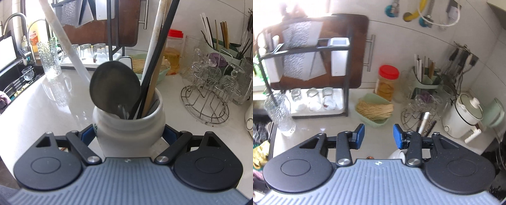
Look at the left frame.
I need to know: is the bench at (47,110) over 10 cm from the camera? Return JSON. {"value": true}
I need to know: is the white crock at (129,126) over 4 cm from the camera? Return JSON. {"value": true}
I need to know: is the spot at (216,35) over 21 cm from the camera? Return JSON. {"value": true}
